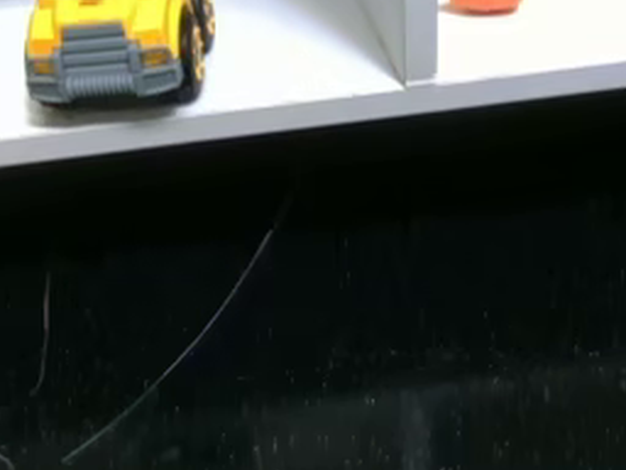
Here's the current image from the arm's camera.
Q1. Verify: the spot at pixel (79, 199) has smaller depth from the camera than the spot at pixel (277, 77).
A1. nope

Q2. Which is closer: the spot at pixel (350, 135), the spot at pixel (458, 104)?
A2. the spot at pixel (458, 104)

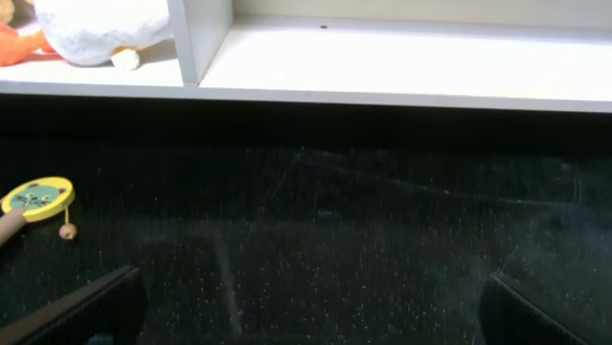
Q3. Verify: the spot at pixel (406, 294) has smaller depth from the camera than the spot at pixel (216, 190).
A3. yep

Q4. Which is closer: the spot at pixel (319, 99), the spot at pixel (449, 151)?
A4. the spot at pixel (319, 99)

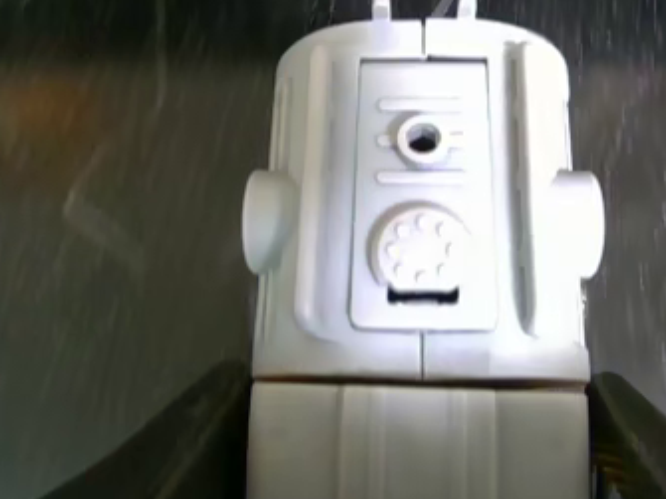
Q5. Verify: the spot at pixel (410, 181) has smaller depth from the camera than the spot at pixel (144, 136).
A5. yep

